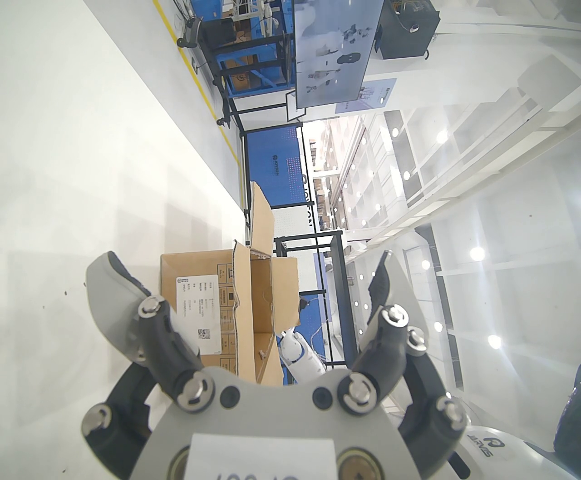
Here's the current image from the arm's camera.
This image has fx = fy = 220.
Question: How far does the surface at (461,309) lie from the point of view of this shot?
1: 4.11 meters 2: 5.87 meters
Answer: 1

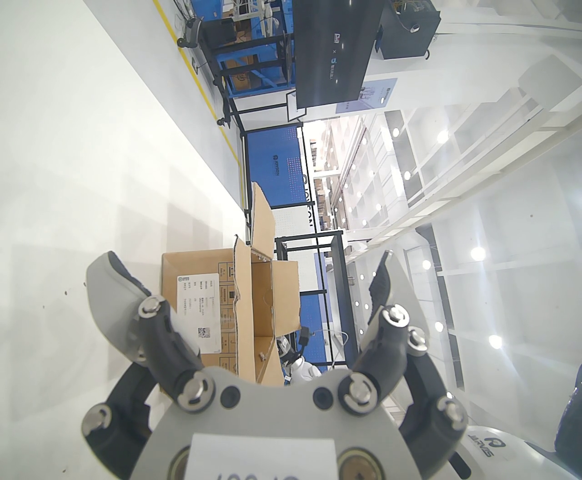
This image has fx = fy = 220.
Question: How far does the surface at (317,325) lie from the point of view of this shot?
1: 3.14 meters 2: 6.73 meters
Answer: 1

